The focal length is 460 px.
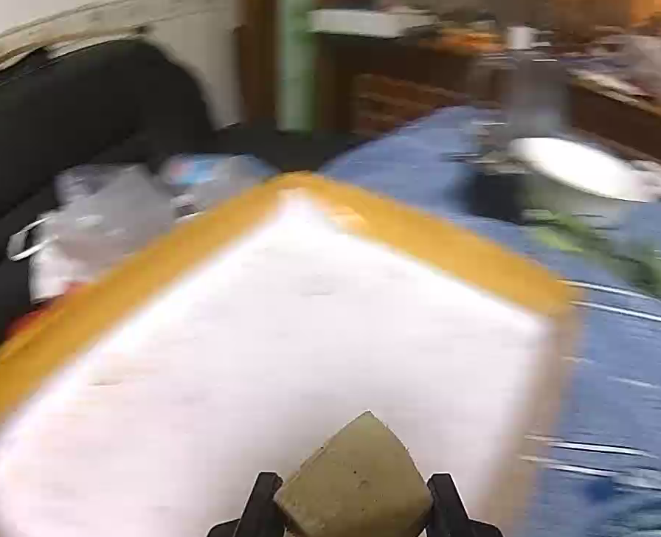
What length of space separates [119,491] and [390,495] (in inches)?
5.93

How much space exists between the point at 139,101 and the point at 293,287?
0.881 meters

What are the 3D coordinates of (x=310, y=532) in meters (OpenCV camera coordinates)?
(-0.005, 0.057, 0.087)

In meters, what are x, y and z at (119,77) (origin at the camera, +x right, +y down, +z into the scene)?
(-0.475, -0.459, 0.904)

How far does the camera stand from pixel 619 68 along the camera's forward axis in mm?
840

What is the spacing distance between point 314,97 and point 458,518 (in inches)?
49.12

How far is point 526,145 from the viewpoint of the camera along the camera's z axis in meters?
0.446

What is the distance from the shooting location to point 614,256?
33.5 cm

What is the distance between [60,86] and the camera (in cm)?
78.8

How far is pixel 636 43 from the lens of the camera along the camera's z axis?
2.499 feet

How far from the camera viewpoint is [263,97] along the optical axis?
4.446 feet

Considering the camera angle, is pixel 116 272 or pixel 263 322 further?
pixel 263 322

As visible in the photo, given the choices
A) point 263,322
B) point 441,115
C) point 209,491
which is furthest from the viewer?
point 441,115

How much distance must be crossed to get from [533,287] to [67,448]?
0.988ft

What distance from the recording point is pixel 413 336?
0.272 m

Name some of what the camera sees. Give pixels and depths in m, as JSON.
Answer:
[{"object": "yellow-rimmed white tray", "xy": [242, 341], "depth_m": 0.261}, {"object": "pale tan fruit chunk", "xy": [356, 505], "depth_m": 0.091}]

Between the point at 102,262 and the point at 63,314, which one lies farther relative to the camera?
the point at 102,262

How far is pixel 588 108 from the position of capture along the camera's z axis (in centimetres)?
80.2
